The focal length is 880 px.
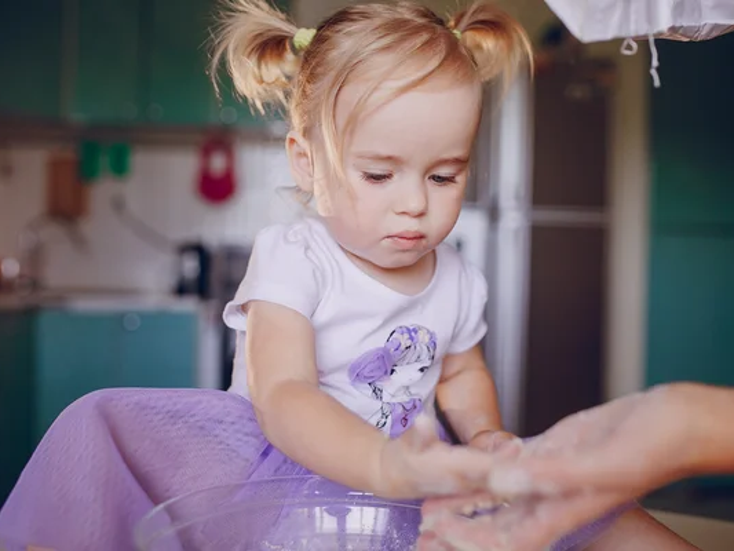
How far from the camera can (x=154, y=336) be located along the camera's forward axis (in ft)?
10.1

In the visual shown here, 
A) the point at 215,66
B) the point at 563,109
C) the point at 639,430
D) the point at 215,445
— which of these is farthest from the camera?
the point at 563,109

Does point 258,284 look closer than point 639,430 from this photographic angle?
No

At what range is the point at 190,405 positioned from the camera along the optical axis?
811 mm

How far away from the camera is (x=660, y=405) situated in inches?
20.7

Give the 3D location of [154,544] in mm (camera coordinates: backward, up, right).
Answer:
(-606, -184, -145)

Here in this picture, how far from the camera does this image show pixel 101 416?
732 mm

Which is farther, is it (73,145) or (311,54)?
(73,145)

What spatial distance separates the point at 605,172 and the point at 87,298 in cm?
209

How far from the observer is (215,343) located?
308 cm

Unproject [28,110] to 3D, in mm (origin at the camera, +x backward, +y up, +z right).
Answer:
(-3312, 615, -1265)

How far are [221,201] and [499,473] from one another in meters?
3.32

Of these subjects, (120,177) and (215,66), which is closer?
(215,66)

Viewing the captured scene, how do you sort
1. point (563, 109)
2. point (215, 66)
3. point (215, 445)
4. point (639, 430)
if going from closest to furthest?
point (639, 430)
point (215, 445)
point (215, 66)
point (563, 109)

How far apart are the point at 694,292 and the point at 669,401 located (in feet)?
11.3

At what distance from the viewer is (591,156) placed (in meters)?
3.53

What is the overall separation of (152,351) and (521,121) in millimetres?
1630

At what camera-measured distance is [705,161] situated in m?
3.70

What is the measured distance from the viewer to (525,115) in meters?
3.41

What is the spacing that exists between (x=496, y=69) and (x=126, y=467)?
0.58 m

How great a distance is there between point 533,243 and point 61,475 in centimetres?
290

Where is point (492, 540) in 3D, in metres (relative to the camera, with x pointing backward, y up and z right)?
(-0.58, -0.18, 0.08)

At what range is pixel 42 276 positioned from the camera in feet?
11.7
